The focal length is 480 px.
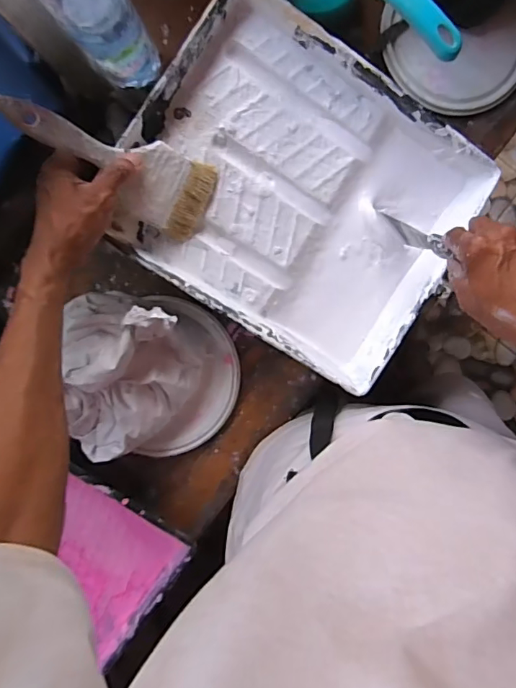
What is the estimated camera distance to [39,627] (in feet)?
0.894

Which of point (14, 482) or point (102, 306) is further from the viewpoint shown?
point (102, 306)

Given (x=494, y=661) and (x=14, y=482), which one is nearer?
(x=494, y=661)

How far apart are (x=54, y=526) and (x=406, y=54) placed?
0.584 m

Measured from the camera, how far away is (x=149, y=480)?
0.610 meters

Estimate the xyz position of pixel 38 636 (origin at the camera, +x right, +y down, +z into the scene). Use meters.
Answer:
(-0.103, 0.138, 0.267)

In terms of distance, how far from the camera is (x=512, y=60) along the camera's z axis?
512mm

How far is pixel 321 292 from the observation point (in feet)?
1.826

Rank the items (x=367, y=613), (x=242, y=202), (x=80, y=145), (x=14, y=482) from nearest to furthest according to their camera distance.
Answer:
(x=367, y=613)
(x=14, y=482)
(x=80, y=145)
(x=242, y=202)

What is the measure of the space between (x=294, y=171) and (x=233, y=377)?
248 millimetres

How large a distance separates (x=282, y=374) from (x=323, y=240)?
6.64 inches

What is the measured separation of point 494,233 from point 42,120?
1.221 ft

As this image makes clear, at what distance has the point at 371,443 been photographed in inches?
14.68

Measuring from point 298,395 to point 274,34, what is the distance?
407 mm

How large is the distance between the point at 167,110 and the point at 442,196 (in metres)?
0.318

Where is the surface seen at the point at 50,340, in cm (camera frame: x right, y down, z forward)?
(-16.1, -0.7, 40.3)

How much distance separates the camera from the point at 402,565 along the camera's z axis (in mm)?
283

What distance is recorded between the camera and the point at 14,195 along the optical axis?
0.547 m

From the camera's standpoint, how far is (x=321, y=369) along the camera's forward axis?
1.682ft

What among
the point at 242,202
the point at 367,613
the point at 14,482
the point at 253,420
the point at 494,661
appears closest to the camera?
the point at 494,661

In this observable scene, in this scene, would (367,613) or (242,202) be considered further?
(242,202)

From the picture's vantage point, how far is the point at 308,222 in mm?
517

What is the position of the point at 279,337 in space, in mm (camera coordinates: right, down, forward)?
(25, -11, 511)
